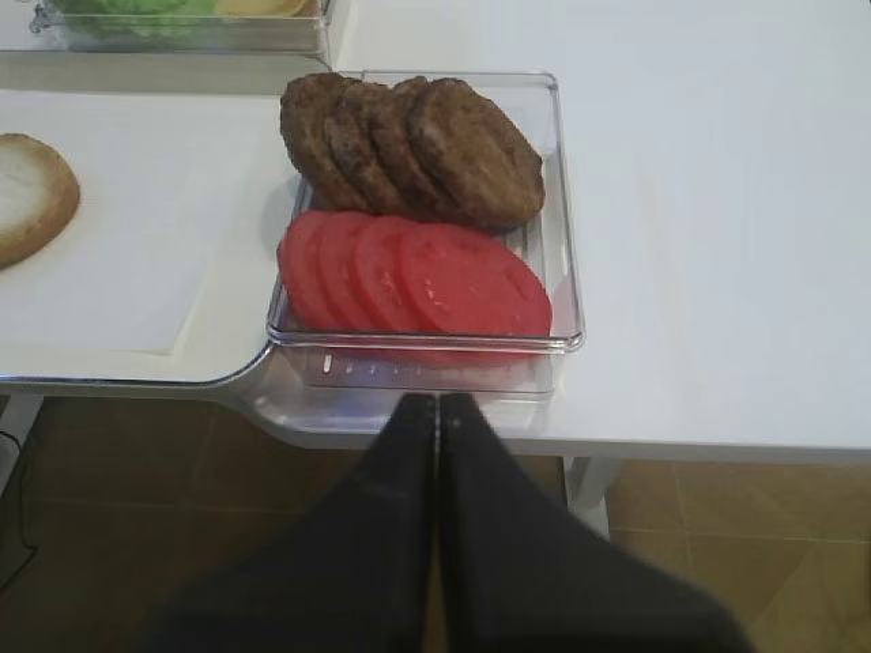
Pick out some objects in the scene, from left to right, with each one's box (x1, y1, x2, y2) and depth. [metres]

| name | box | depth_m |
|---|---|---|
| white paper sheet | [0, 91, 283, 354] | 0.401 |
| white tray | [0, 52, 320, 384] | 0.406 |
| clear plastic tray | [31, 0, 350, 63] | 0.432 |
| clear plastic tray | [267, 71, 585, 393] | 0.294 |
| red tomato slice | [278, 211, 340, 331] | 0.291 |
| brown burger patty | [280, 73, 373, 212] | 0.333 |
| red tomato slice | [317, 212, 378, 331] | 0.302 |
| brown burger patty | [324, 83, 412, 215] | 0.324 |
| red tomato slice | [351, 216, 425, 333] | 0.293 |
| brown burger patty | [369, 76, 464, 222] | 0.330 |
| red tomato slice | [399, 224, 553, 336] | 0.315 |
| brown burger patty | [407, 79, 544, 229] | 0.344 |

